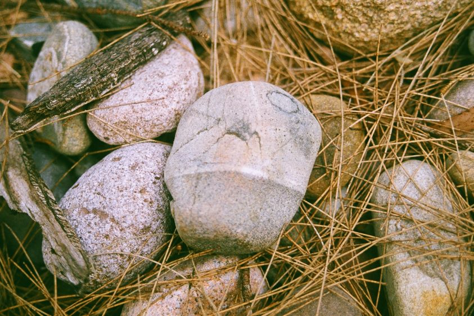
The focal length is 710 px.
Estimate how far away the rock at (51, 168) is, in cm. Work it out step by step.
Edges: (34, 143), (66, 191)
Actual size ≈ 4.4 cm
Size in pixels = √((66 - 34)² + (191 - 143)²) = 58 px
Distance = focal length × actual size / size in pixels = 710 × 4.4 / 58 = 53.9 cm
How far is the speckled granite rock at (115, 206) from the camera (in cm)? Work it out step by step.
Edges: (123, 146), (123, 284)
Actual size ≈ 9.3 cm
Size in pixels = 284 - 146 = 138 px
Distance = focal length × actual size / size in pixels = 710 × 9.3 / 138 = 47.8 cm
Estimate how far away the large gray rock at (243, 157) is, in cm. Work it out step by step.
Edges: (241, 81), (240, 254)
Actual size ≈ 11.4 cm
Size in pixels = √((241 - 240)² + (254 - 81)²) = 173 px
Distance = focal length × actual size / size in pixels = 710 × 11.4 / 173 = 46.8 cm
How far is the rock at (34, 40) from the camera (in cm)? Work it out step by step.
Edges: (43, 19), (22, 57)
Actual size ≈ 3.4 cm
Size in pixels = √((43 - 22)² + (57 - 19)²) = 43 px
Distance = focal length × actual size / size in pixels = 710 × 3.4 / 43 = 56.1 cm
